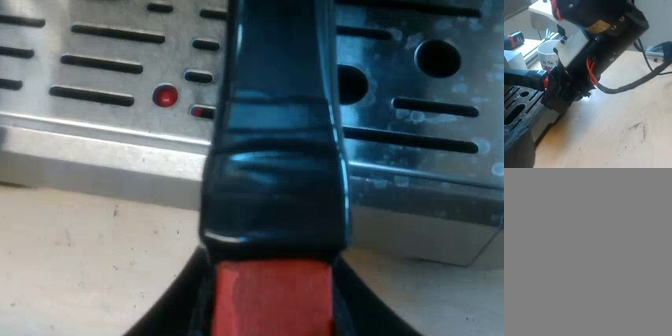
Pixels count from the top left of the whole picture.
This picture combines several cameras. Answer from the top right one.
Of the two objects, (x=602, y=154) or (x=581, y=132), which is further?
(x=581, y=132)

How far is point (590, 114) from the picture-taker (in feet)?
1.515

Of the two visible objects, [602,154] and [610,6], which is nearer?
[610,6]

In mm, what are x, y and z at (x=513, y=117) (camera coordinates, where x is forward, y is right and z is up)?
(408, -140, -62)

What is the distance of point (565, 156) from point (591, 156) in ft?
0.155

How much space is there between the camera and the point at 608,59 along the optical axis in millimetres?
261

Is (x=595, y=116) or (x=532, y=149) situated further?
(x=595, y=116)

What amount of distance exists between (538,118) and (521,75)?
0.106m

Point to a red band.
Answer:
(511, 39)

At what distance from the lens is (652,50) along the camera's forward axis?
60.2 centimetres

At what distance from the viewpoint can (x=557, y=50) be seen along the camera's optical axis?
292 millimetres

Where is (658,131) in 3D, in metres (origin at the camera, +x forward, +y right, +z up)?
(0.402, 0.136, -0.091)

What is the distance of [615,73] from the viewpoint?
0.578 meters

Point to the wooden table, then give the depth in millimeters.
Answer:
(630, 115), 445 millimeters

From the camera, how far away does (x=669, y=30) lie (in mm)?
1221

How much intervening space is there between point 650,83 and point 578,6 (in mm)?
374

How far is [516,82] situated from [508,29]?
29.52 inches

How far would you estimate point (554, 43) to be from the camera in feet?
1.874

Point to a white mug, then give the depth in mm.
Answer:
(548, 56), 508 mm

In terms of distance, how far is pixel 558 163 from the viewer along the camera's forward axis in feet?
1.219
